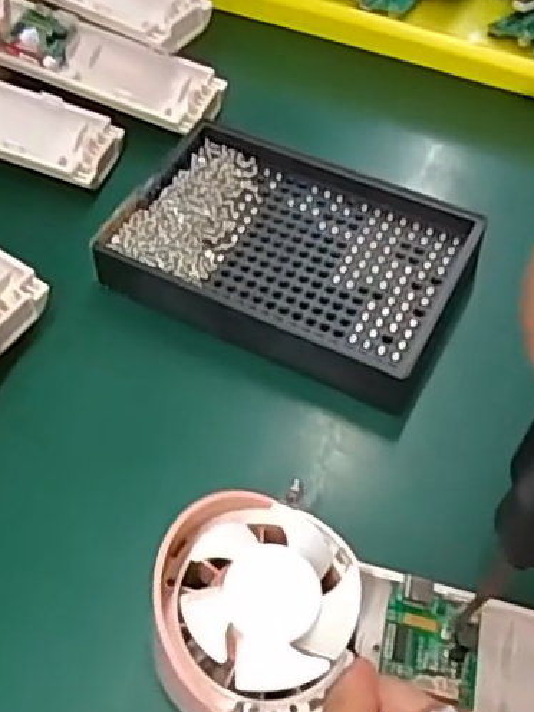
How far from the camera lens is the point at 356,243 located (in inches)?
13.57

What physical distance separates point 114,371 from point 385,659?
6.17 inches

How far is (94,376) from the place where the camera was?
332 millimetres

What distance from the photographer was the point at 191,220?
0.35 meters

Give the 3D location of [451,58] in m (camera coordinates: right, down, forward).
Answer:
(0.088, -0.143, 0.401)

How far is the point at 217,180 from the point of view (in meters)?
0.36

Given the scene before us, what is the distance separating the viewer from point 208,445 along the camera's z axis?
0.33 metres

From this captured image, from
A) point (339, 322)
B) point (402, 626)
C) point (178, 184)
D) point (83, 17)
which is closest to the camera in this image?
point (402, 626)

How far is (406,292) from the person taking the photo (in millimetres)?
331

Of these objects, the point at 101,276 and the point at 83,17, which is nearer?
the point at 101,276

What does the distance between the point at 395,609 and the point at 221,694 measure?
0.189 ft

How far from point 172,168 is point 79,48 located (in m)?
0.09

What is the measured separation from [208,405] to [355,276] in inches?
3.10

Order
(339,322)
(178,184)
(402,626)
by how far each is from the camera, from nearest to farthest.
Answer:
(402,626)
(339,322)
(178,184)

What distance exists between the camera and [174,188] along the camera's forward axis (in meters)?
0.36

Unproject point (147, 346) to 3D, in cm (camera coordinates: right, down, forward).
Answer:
(-4.9, -0.4, 33.4)

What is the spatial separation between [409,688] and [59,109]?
0.960 ft

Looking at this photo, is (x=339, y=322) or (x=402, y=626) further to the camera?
(x=339, y=322)

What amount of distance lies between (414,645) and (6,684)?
14.8 cm

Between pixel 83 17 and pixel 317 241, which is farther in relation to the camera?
pixel 83 17

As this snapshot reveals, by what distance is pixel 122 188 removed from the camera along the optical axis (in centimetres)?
38.1

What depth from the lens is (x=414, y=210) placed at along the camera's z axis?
349 mm

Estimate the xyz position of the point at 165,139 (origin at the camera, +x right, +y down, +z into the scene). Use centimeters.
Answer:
(-4.8, -10.2, 38.6)
